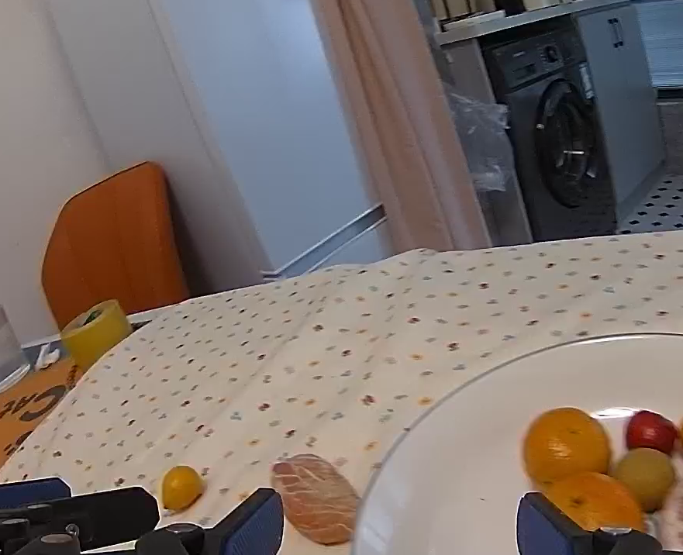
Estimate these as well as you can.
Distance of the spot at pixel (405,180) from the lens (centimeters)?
128.6 centimeters.
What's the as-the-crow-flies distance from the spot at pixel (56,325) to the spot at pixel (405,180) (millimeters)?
900 millimeters.
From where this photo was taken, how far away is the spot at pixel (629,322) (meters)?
0.325 meters.
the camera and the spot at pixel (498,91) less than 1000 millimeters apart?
No.
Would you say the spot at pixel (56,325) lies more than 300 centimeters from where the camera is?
No.
